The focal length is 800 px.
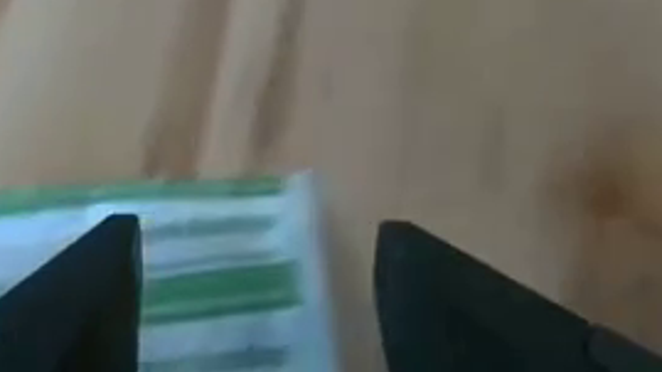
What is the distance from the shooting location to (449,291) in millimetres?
87

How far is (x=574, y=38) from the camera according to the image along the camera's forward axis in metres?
0.137

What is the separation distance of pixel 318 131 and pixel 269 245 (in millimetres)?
21

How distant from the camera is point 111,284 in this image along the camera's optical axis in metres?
0.081

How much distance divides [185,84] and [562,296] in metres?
0.068

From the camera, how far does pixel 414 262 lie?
3.77 inches

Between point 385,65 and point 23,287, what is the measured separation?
0.077m

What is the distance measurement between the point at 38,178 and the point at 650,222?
0.095m

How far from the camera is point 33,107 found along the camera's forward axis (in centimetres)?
13.6

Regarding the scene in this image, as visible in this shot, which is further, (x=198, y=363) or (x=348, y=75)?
(x=348, y=75)

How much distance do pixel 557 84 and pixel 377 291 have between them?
0.159 feet

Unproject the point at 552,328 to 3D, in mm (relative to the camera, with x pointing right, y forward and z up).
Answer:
(20, 79, -13)

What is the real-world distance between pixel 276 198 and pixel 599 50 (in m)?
0.058

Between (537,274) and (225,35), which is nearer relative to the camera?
(537,274)

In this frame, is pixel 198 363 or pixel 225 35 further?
pixel 225 35

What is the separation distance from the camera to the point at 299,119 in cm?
13.3

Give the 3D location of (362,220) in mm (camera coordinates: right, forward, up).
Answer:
(4, 125, -5)

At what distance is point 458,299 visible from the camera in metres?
0.086

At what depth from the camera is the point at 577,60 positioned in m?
0.136

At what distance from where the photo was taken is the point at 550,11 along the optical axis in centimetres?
14.0

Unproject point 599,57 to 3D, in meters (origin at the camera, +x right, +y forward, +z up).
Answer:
(0.043, 0.135, 0.021)
